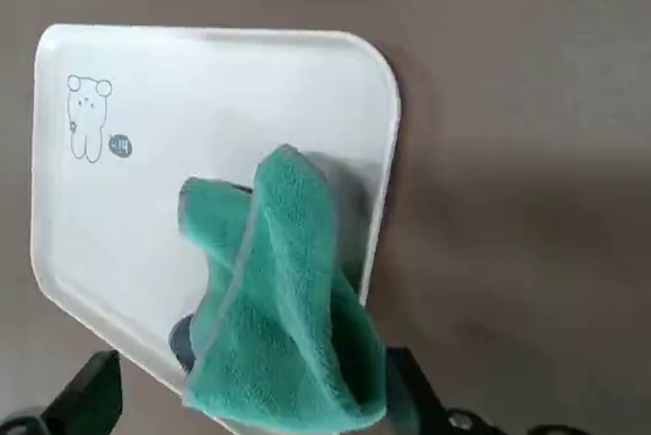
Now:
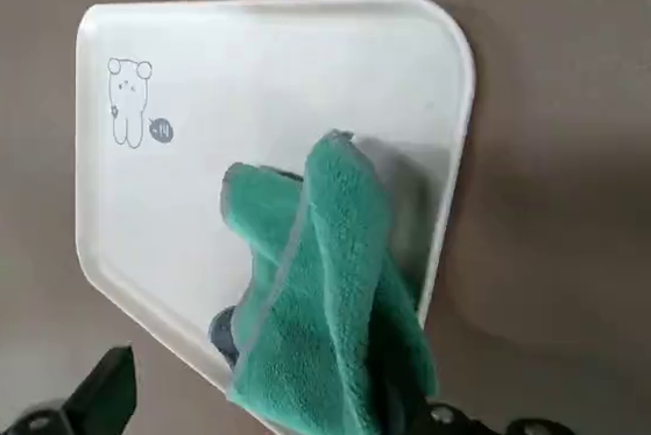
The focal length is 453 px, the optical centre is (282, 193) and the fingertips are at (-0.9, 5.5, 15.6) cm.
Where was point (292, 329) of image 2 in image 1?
[246, 329]
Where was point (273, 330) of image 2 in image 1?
[229, 332]
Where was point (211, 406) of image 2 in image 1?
[169, 412]
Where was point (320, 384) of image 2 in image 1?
[275, 375]
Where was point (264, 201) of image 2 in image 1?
[218, 211]
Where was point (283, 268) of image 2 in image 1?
[237, 273]
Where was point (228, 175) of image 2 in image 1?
[185, 188]
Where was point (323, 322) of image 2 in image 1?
[277, 319]
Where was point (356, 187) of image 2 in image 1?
[311, 191]
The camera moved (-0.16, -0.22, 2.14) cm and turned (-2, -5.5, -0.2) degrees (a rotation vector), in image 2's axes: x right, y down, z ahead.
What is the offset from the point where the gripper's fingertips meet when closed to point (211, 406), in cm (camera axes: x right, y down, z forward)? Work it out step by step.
Match in image 1: (169, 412)
Lens distortion: small
With the camera's turn undone = (169, 412) rotated by (2, 5.5, 0.2) degrees = (215, 389)
Shift in y = 389 − 406 = -17 px
Pixels from centre = 389 − 193 = 196 px
Depth = (focal length × move down − pixels from centre × move ahead) ÷ shift = (453 × (-0.22) − 196 × 2.14) ÷ (-17) = (-99.66 − 419.44) ÷ (-17) = -519.1 ÷ (-17) = 30.5 cm
Right of the camera ≈ -4.8 cm
Down from the camera ≈ 14.5 cm
From the fingertips = (right, down, depth) − fingertips = (-4.8, 14.5, 30.5) − (-0.9, 5.5, 15.6) = (-3.9, 9.0, 14.9) cm
Between the fingers? no
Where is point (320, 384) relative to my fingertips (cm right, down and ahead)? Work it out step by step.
Match in image 1: (275, 375)
Lens distortion: small
With the camera's turn undone = (275, 375) rotated by (2, 5.5, 0.2) degrees = (318, 357)
Shift in y = 357 − 384 = -27 px
Pixels from centre = 357 − 193 = 164 px
Depth = (focal length × move down − pixels from centre × move ahead) ÷ shift = (453 × (-0.22) − 164 × 2.14) ÷ (-27) = (-99.66 − 350.96) ÷ (-27) = -450.62 ÷ (-27) = 16.7 cm
Right of the camera = (x − centre x) × depth ÷ focal length = (320 − 282) × 16.7 ÷ 453 = 1.4 cm
Down from the camera = (y − centre y) × depth ÷ focal length = (384 − 193) × 16.7 ÷ 453 = 7.0 cm
From the fingertips = (right, down, depth) − fingertips = (1.4, 7.0, 16.7) − (-0.9, 5.5, 15.6) = (2.3, 1.5, 1.1) cm
Between the fingers? maybe
